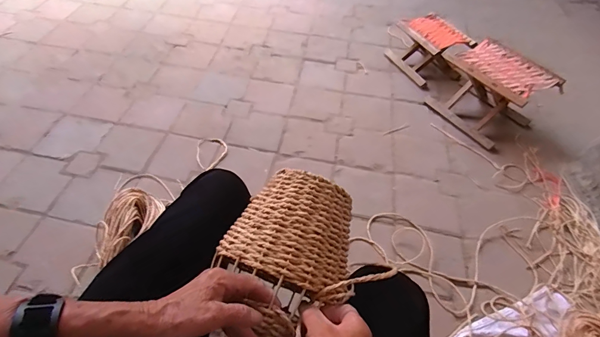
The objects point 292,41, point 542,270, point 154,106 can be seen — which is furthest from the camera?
point 292,41

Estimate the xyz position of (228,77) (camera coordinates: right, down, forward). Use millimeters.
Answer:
(-321, -409, 1535)

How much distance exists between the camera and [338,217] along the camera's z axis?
0.465 metres

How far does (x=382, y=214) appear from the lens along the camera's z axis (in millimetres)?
1110

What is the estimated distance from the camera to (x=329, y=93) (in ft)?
4.919

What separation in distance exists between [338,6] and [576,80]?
4.313 feet

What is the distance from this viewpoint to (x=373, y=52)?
1730 mm

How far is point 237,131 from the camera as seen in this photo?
4.254 feet

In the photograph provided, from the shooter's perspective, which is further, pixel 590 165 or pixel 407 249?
pixel 590 165

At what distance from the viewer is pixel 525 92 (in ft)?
4.129

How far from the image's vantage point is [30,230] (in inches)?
38.44

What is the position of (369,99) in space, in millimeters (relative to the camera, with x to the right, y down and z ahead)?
(289, -289, 1482)

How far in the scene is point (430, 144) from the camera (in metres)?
1.358

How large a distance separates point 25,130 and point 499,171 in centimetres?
172.6

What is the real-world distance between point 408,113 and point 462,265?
24.96 inches

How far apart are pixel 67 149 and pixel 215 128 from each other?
1.695ft

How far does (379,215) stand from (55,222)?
38.33 inches

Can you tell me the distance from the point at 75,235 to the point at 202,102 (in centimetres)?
68.1

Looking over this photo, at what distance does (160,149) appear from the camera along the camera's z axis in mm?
1189

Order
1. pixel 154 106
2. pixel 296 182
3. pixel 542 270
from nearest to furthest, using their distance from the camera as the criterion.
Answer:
1. pixel 296 182
2. pixel 542 270
3. pixel 154 106

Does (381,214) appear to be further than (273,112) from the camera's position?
No

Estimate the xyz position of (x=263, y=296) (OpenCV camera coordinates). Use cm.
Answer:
(-4.2, 14.2, 38.8)
